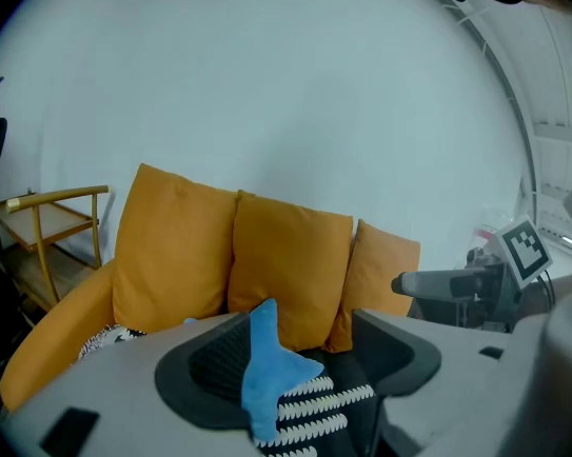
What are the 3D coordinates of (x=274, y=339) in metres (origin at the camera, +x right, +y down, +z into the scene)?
(-0.031, 0.255, 0.321)

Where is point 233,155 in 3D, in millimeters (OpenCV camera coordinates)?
(-167, -228, 469)

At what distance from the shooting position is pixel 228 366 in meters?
0.057

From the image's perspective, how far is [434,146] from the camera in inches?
20.45

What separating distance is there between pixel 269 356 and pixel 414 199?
2.651 ft

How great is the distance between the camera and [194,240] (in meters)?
0.387

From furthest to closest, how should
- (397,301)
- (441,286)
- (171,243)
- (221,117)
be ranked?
(397,301)
(221,117)
(171,243)
(441,286)

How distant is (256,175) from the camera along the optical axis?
49.7cm

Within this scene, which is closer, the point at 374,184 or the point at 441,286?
the point at 441,286

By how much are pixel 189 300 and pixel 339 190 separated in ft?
1.918

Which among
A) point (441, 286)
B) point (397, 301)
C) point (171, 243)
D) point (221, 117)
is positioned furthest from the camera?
point (397, 301)

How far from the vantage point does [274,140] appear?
47.1 cm

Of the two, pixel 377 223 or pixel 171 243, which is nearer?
pixel 171 243

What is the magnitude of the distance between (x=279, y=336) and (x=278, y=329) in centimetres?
2.8

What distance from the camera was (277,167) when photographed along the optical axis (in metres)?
0.498

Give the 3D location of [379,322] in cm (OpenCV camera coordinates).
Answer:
(4.5, 4.6, 6.2)

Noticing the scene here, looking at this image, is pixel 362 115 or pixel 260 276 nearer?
pixel 260 276

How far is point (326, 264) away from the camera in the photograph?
1.469ft

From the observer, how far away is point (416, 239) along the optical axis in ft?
2.174

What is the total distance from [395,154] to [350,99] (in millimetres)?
276

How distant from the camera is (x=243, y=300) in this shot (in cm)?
39.6

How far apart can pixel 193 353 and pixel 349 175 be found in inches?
23.55

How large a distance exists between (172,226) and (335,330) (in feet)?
1.969
